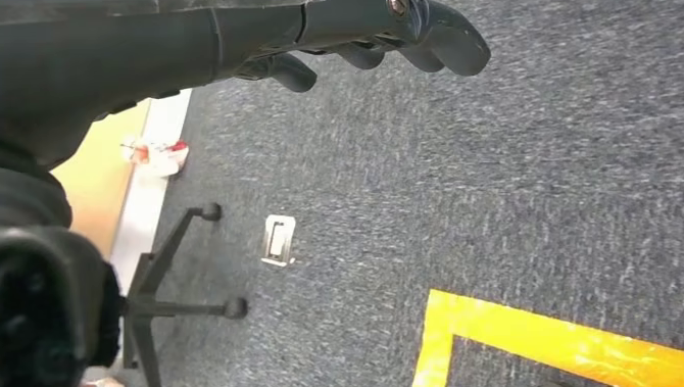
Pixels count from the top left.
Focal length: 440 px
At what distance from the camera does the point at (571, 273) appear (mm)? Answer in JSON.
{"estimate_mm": 485}

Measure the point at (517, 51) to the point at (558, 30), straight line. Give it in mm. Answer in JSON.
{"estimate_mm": 57}

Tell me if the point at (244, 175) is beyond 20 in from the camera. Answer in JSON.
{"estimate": true}

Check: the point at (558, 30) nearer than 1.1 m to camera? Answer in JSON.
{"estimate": true}

